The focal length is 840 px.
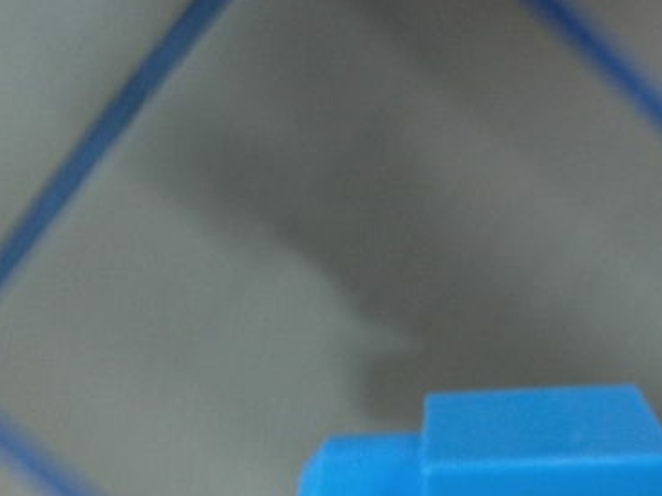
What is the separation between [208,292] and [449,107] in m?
0.108

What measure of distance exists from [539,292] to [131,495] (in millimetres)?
167

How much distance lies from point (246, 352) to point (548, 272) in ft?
0.373

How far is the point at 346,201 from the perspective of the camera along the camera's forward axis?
30.2 centimetres

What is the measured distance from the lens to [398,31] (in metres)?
0.296

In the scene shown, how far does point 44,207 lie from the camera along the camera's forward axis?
30.7 centimetres

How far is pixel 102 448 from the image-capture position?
1.028 feet

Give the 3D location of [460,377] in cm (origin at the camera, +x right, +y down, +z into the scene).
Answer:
(4.8, 4.8, 30.5)

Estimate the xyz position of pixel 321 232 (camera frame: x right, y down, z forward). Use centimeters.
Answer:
(-0.3, -0.5, 30.3)

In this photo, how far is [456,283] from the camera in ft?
0.992

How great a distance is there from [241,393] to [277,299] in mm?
37

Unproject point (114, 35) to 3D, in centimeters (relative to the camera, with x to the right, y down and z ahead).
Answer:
(-7.4, -7.3, 30.1)

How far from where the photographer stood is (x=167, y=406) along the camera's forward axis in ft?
1.020

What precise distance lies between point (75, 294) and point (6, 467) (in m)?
0.069

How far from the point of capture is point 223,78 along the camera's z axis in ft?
0.985

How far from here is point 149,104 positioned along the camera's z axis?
302 millimetres

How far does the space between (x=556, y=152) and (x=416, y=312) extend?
0.251ft

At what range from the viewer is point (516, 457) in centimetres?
11.6
